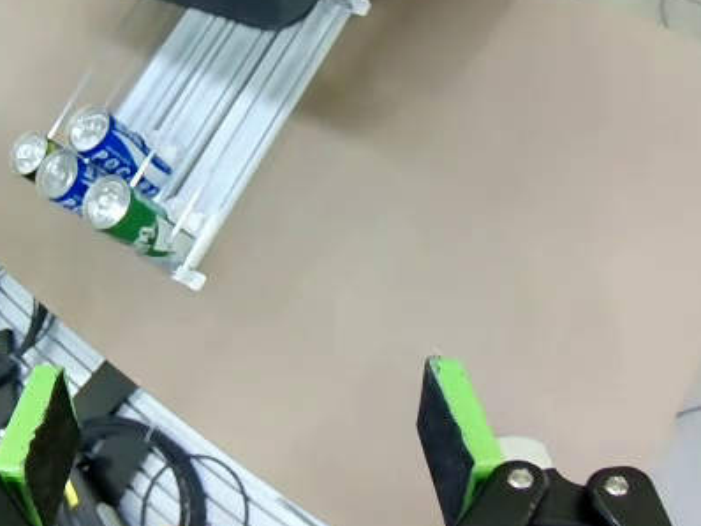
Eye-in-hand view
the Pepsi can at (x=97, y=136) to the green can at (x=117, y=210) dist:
9cm
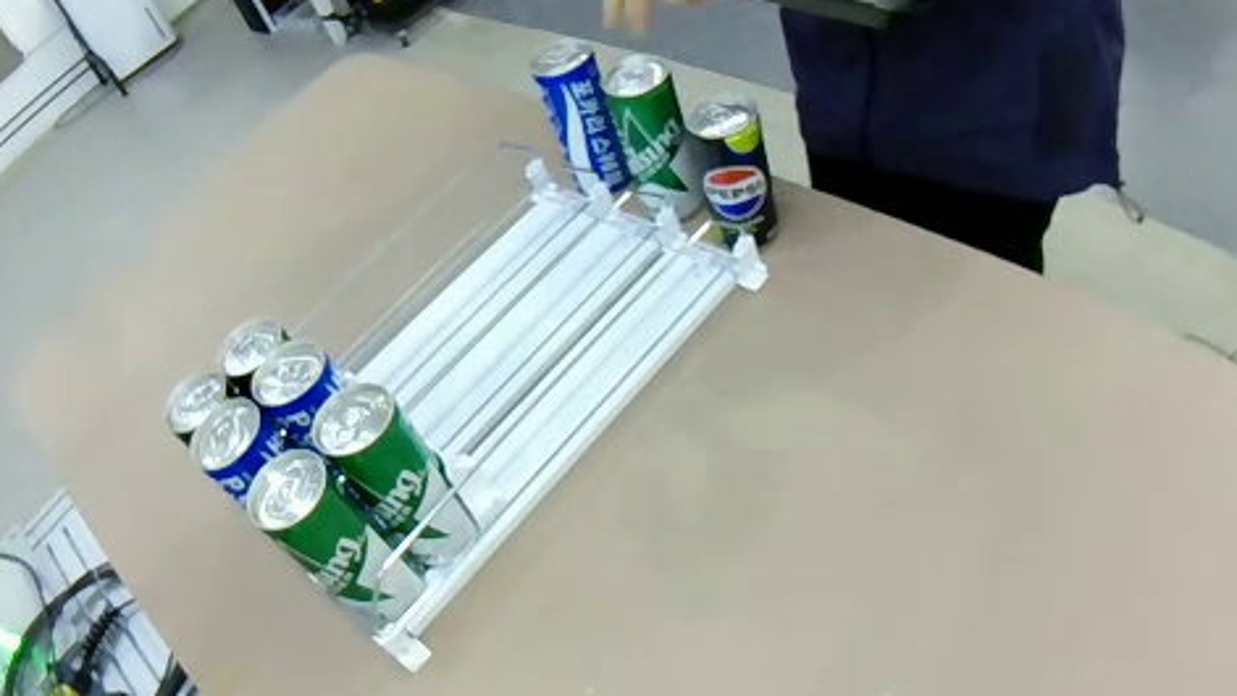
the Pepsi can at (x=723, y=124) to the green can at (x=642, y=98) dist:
7cm
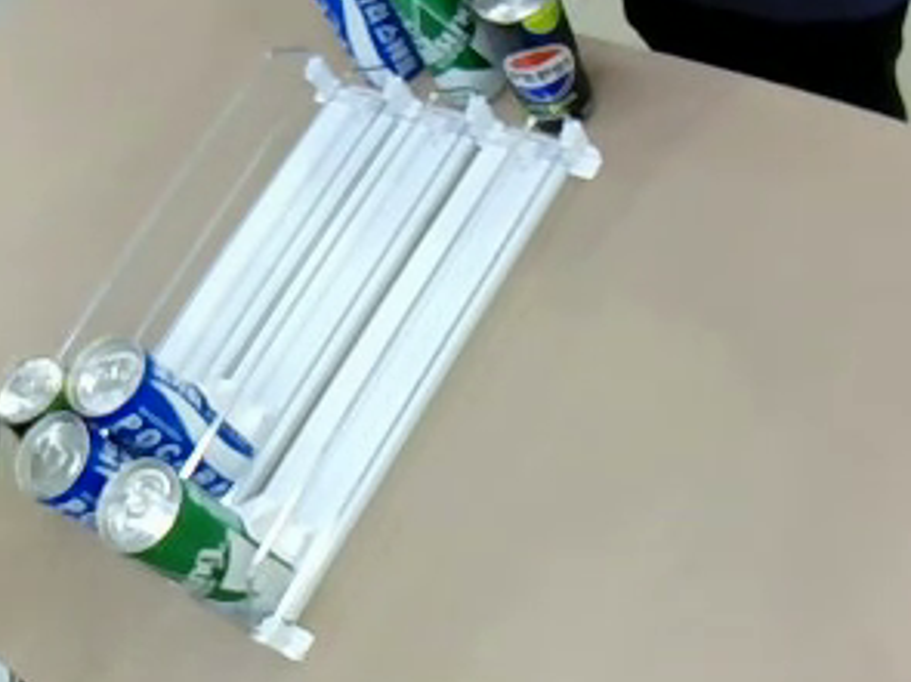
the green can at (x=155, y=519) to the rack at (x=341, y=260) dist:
27cm
